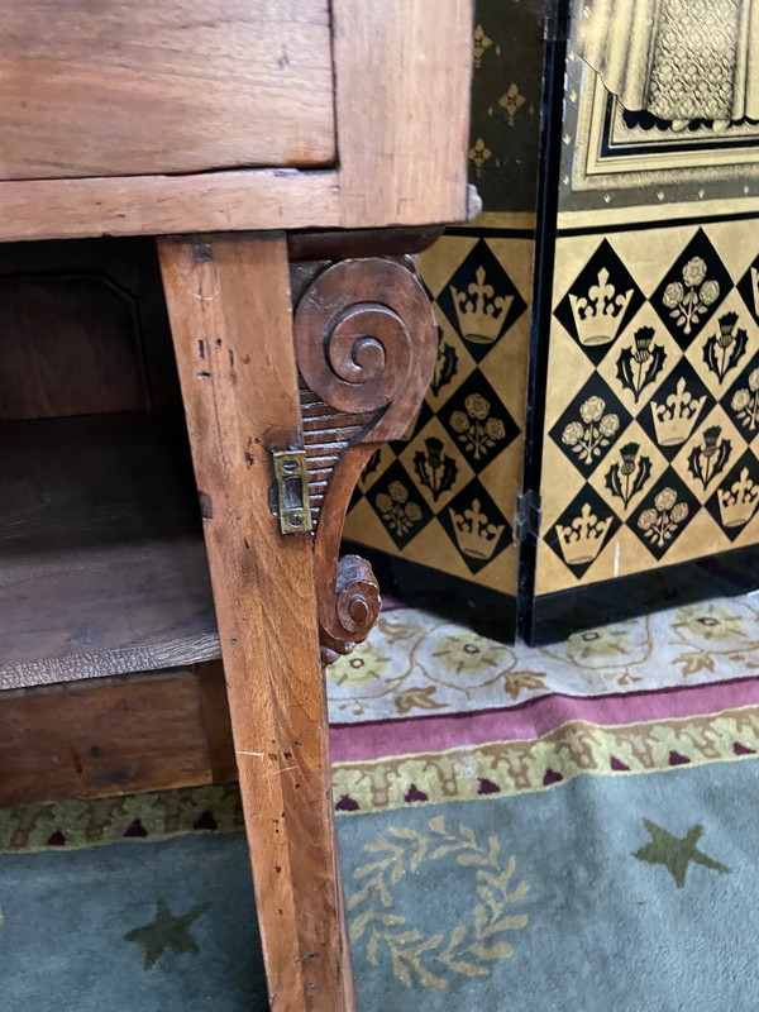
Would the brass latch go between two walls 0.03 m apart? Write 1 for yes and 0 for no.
1
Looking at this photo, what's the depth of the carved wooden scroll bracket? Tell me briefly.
About 0.657 m.
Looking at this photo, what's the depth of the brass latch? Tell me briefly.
That's 0.660 m.
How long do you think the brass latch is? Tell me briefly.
around 0.048 m
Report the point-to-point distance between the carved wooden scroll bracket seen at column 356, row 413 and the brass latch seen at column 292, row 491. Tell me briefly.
Close to 0.059 m.
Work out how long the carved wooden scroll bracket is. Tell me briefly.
Roughly 0.236 m at its longest.
